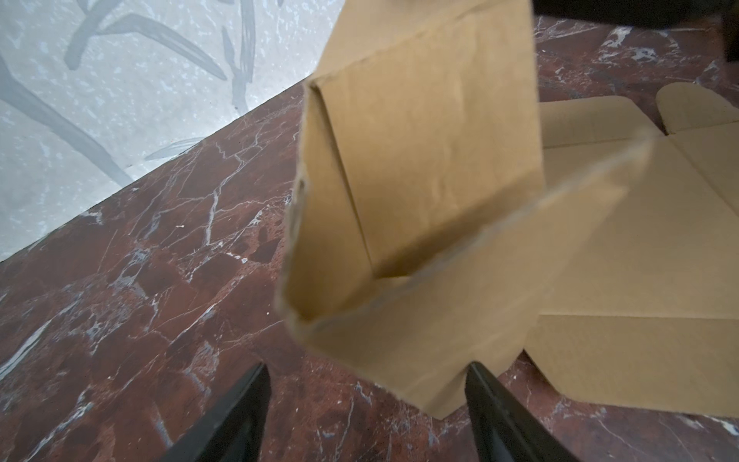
Measured from the fingertips, the cardboard near (632, 339) is 15.6 centimeters away.
